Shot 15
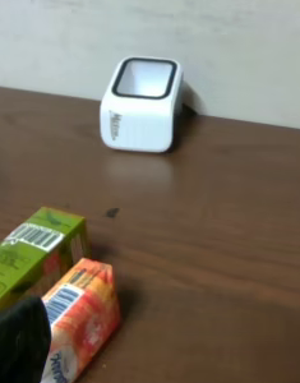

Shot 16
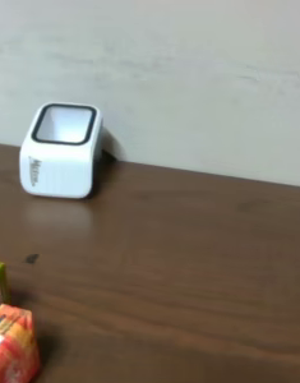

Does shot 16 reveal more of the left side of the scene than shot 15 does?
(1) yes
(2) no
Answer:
(2) no
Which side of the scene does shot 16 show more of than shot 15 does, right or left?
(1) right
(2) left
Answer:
(1) right
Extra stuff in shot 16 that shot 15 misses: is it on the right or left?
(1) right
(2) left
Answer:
(1) right
